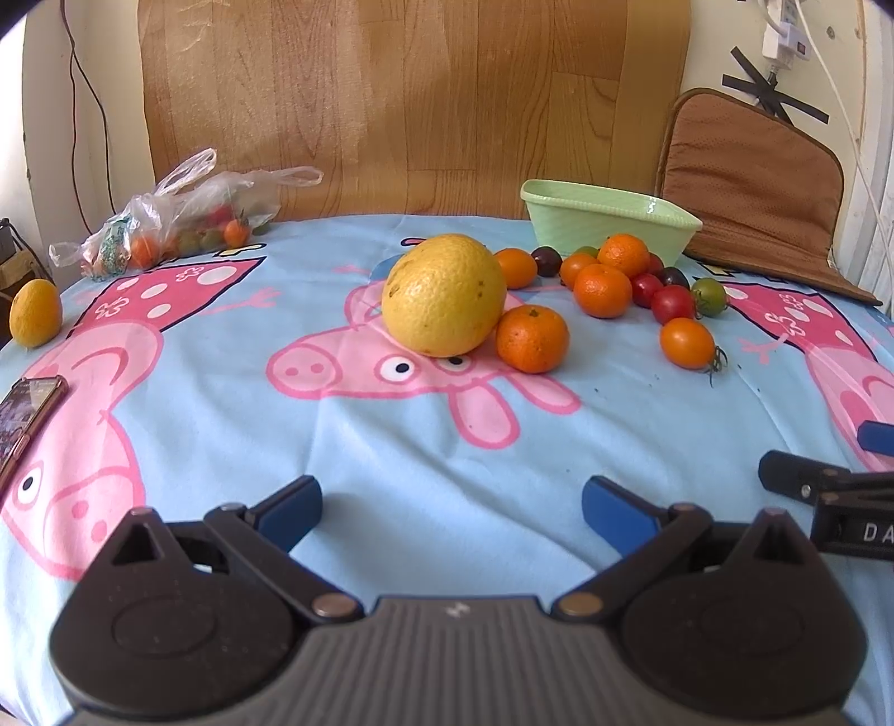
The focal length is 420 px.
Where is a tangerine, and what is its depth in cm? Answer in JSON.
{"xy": [532, 338], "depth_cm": 19.3}
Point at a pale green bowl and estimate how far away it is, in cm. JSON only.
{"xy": [609, 224], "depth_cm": 31.3}
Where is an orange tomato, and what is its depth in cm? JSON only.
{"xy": [688, 343], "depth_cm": 20.3}
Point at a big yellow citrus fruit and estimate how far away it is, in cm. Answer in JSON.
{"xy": [445, 296], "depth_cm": 18.2}
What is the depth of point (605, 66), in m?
0.366
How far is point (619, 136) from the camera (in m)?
0.435
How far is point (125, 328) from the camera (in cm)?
24.2
